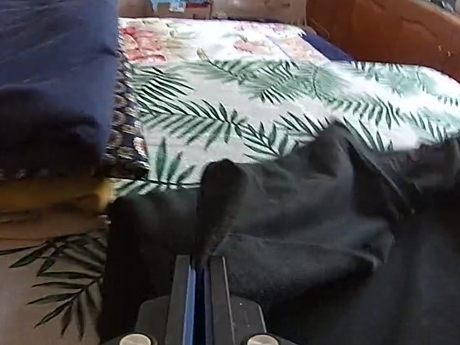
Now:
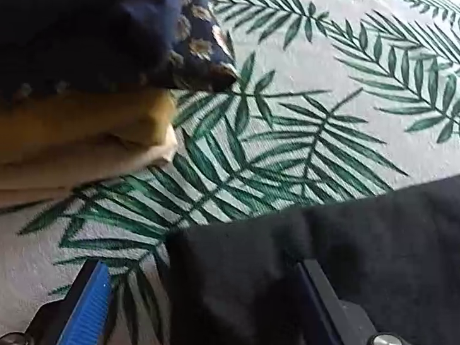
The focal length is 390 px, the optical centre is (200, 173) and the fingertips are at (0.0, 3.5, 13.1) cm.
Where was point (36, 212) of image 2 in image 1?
[23, 254]
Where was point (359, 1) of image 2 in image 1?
[277, 105]
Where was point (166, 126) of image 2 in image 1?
[106, 201]
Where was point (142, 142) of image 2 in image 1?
[90, 211]
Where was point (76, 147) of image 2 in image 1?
[47, 210]
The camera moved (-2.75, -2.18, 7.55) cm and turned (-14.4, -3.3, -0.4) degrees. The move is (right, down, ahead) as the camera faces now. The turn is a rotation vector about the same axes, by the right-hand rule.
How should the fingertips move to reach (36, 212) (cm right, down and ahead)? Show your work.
Same point in image 1: (23, 254)
Lens distortion: too large to triangulate
Estimated depth ~ 14.1 cm
Right of the camera ~ -6.3 cm
Down from the camera ~ 1.5 cm
From the fingertips = (right, down, depth) - fingertips = (-6.3, 1.5, 14.1) - (0.0, 3.5, 13.1) = (-6.3, -2.0, 1.0) cm
Between the fingers? no
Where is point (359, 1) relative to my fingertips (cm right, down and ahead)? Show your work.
Same point in image 1: (277, 105)
Lens distortion: too large to triangulate
Estimated depth ~ 26.8 cm
Right of the camera ~ 12.6 cm
Down from the camera ~ -13.6 cm
From the fingertips = (right, down, depth) - fingertips = (12.6, -13.6, 26.8) - (0.0, 3.5, 13.1) = (12.6, -17.1, 13.7) cm
Between the fingers? no
